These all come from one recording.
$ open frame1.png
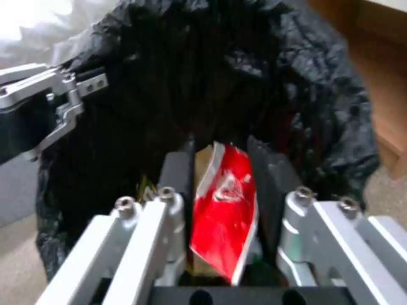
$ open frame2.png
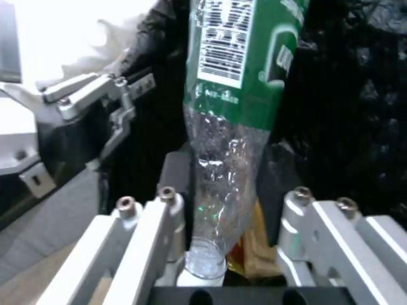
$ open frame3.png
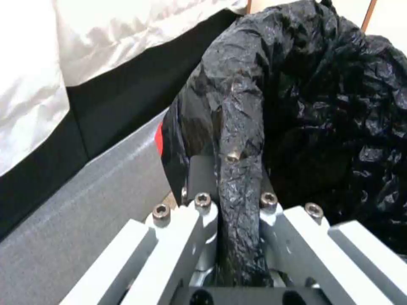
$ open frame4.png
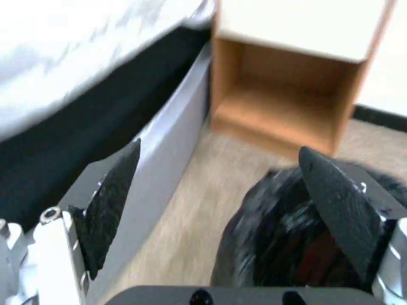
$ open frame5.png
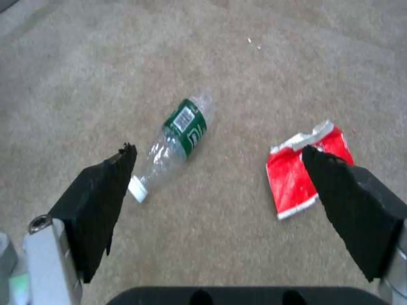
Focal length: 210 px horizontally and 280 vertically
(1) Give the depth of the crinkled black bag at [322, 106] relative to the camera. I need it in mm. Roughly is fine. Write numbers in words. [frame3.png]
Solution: One hundred seventy-seven millimetres
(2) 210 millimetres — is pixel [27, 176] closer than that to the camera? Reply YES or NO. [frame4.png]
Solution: NO
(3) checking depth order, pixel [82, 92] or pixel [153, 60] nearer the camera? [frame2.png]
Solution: Pixel [82, 92]
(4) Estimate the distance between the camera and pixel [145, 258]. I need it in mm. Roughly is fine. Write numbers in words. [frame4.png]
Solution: Four hundred eighty-five millimetres
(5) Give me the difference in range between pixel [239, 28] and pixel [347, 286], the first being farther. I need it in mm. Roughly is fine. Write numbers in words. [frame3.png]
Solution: Seventy-three millimetres
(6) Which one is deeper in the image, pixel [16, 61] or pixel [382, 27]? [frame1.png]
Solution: Pixel [382, 27]
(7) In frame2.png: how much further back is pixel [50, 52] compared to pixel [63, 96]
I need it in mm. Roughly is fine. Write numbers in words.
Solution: Two hundred thirty millimetres
